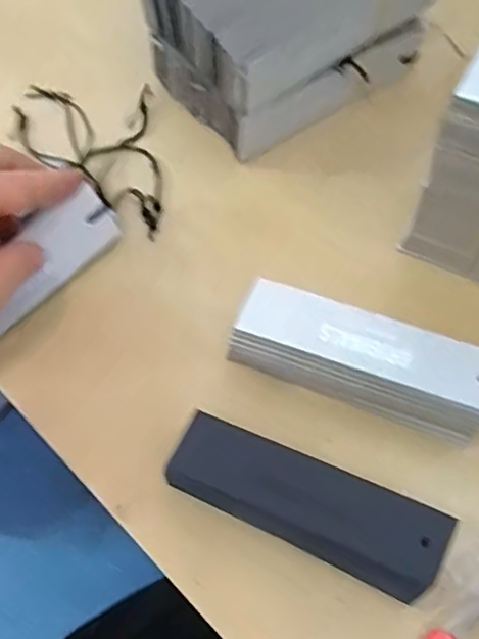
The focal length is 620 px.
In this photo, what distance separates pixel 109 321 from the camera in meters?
0.35

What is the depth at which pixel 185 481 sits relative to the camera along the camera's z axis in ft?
0.91

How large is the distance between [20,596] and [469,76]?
1042 mm

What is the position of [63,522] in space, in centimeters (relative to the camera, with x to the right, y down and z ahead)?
(-31.5, 36.1, 104.9)

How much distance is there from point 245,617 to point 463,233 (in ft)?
0.71

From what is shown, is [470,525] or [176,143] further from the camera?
[176,143]

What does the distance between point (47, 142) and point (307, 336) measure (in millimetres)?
219

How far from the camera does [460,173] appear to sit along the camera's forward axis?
30.4 cm

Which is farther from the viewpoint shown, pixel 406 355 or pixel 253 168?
pixel 253 168

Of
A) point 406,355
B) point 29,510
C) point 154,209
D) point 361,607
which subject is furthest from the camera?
point 29,510

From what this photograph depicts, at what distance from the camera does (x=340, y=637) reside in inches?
10.15

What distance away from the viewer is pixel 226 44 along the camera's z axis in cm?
35.0

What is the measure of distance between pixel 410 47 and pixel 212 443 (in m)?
0.28

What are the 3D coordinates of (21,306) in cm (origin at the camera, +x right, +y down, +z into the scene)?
(-11.9, -0.5, 34.6)

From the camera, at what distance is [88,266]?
362mm

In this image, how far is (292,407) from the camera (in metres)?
0.32

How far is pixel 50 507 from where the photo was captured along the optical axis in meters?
1.05

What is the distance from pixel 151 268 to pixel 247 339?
0.294 ft

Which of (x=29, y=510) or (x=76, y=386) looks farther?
(x=29, y=510)

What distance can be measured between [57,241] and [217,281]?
0.09 m

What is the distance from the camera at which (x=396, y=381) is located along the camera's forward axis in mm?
294

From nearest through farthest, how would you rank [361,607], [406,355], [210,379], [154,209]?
1. [361,607]
2. [406,355]
3. [210,379]
4. [154,209]

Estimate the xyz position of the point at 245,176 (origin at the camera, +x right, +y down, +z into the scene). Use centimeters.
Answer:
(0.3, -8.1, 40.4)
